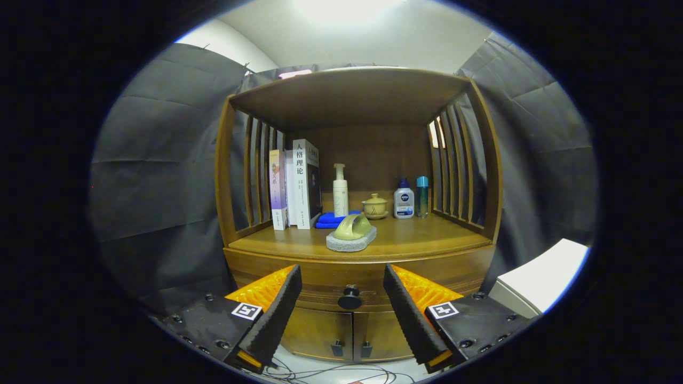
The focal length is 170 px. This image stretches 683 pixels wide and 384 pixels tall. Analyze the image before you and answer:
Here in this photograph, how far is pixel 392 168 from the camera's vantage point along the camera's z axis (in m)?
0.59

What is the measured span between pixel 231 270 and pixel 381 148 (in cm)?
61.8

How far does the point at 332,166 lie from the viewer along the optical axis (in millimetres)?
619

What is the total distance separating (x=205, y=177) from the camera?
696 millimetres

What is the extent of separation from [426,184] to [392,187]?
13.0cm

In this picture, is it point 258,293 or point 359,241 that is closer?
point 258,293

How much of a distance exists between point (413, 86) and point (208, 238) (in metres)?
1.07

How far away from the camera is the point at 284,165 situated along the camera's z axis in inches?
17.98

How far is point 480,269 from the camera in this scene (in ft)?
0.74

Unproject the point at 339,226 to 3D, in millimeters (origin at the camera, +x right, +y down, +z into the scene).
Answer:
(-9, 56, 306)

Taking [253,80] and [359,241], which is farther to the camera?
[253,80]

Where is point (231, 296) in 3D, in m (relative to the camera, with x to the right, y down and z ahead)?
(-0.072, 0.071, 0.076)

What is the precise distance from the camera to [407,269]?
24.4cm

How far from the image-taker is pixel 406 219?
0.50 metres

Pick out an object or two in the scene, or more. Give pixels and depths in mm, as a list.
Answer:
- countertop (427, 234): 341 mm
- drawer (347, 280): 253 mm
- small lidded yellow cup (375, 205): 521 mm
- cabinet (357, 256): 267 mm
- white pump bottle (340, 191): 519 mm
- folded blue cloth (331, 218): 469 mm

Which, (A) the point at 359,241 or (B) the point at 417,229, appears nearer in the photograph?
(A) the point at 359,241

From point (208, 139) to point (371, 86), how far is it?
2.964ft

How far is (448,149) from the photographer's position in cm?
41.0
